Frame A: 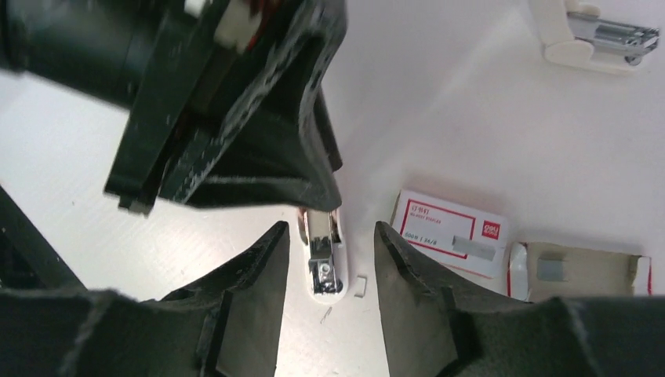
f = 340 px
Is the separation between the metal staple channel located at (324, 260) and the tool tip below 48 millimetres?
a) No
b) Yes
a) No
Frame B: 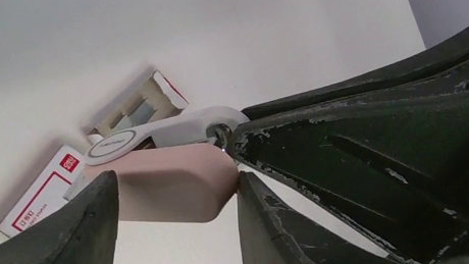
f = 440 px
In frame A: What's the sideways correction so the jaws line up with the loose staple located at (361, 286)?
Right by 19 millimetres.
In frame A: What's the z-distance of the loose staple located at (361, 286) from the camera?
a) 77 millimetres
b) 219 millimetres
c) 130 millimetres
b) 219 millimetres
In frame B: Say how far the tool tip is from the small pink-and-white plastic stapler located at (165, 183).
9 millimetres.
